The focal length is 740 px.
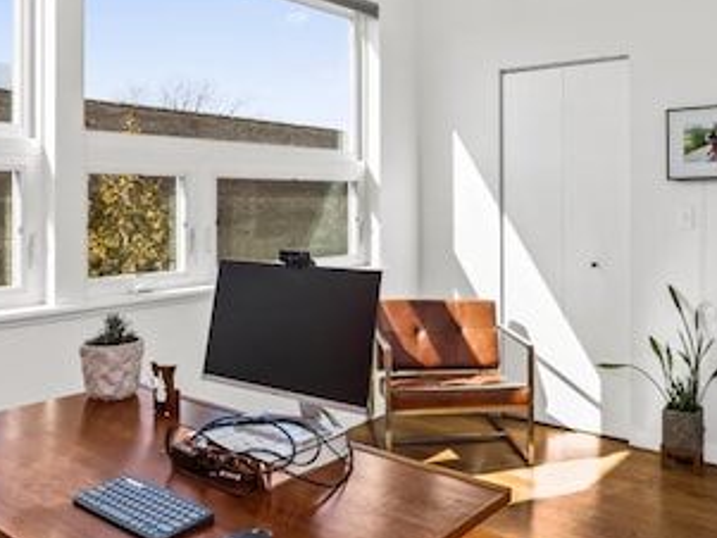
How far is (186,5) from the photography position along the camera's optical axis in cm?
345

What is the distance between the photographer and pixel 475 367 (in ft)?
13.3

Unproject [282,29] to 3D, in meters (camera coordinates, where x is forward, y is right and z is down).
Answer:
(3.95, -0.42, -1.32)

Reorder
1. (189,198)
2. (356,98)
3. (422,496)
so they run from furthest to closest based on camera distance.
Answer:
(356,98) > (189,198) > (422,496)

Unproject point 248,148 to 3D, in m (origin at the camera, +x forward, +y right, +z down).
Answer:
(3.77, -0.56, -0.63)

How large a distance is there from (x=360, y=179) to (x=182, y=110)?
132 cm

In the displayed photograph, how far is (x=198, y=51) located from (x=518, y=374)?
8.41 feet

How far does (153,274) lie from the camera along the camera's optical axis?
3.39m

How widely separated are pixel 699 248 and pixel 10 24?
327cm

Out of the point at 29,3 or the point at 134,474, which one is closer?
the point at 134,474

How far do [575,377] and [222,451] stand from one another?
9.76 ft

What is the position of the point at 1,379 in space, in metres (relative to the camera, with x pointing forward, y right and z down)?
(2.74, -1.26, 0.38)

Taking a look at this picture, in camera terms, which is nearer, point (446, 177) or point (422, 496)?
point (422, 496)

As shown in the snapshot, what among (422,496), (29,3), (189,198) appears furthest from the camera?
(189,198)

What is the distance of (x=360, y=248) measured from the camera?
177 inches

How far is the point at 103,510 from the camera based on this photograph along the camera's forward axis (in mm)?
1463

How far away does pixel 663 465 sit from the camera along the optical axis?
369 centimetres

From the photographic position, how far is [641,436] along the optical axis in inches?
156

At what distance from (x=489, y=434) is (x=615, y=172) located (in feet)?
5.19

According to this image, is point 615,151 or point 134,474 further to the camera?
point 615,151

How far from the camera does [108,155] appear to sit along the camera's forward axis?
3126mm

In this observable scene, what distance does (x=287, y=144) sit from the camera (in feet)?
13.1

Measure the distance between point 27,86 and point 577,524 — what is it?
9.08 ft
